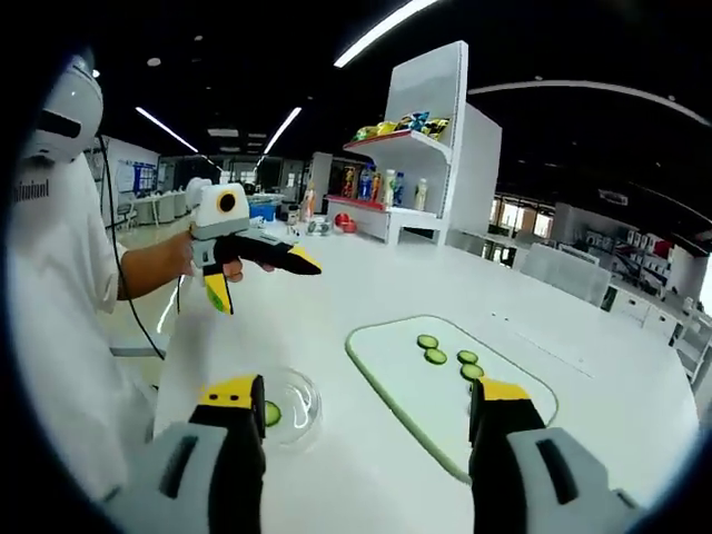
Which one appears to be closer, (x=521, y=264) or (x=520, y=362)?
(x=520, y=362)

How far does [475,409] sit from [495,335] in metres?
0.36

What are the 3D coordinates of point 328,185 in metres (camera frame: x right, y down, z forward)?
(-1.204, -2.387, 6.405)

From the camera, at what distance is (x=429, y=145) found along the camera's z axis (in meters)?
0.99

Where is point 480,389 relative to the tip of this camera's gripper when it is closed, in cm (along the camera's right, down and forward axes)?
(4.0, 0.2, -3.7)

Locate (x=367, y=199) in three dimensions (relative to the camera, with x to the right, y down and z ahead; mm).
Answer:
(-15, -373, 1244)

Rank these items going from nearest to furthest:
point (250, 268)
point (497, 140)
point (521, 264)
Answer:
point (250, 268), point (521, 264), point (497, 140)

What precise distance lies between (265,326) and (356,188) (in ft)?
4.15

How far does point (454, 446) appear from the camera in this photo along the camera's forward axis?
0.16 m

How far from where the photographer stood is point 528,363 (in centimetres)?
29.8

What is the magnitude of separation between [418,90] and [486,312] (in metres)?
1.48

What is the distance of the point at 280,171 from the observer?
6.14 metres

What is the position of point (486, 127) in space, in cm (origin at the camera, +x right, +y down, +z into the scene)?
(169.7, -205.5, 267.1)

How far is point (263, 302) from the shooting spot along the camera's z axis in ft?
1.28

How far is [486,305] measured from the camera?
517mm

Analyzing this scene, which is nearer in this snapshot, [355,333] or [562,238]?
[355,333]

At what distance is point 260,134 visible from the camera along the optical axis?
5.28 m

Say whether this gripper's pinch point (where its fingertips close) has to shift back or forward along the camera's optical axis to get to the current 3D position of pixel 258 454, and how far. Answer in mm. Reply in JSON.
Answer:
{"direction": "back", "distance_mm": 77}

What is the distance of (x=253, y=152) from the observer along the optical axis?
5.59m

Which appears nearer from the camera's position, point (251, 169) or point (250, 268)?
point (250, 268)

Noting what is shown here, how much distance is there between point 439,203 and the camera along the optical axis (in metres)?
1.18

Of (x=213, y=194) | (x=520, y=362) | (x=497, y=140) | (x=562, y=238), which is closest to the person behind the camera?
(x=213, y=194)

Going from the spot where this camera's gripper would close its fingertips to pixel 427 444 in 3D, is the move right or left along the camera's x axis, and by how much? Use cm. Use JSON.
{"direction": "right", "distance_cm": 4.2}

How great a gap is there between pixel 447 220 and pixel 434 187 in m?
0.20

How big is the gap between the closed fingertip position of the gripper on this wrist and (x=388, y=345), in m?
0.20

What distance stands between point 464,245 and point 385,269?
8.427 ft

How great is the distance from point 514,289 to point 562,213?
5878 millimetres
